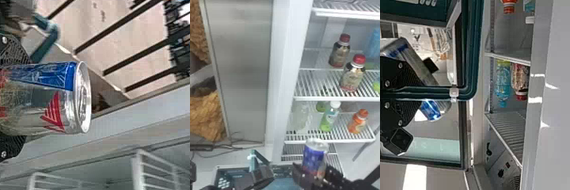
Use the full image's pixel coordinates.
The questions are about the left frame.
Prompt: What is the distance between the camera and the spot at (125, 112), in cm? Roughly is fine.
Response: Depth: 31 cm.

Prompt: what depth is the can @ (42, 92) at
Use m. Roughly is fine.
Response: About 0.13 m from the camera.

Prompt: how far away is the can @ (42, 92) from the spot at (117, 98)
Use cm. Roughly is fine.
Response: Just about 148 cm.

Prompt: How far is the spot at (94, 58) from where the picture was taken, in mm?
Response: It's about 1448 mm away.

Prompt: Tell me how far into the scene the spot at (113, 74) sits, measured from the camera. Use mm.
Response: About 1572 mm from the camera.

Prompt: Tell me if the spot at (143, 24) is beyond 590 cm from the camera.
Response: no

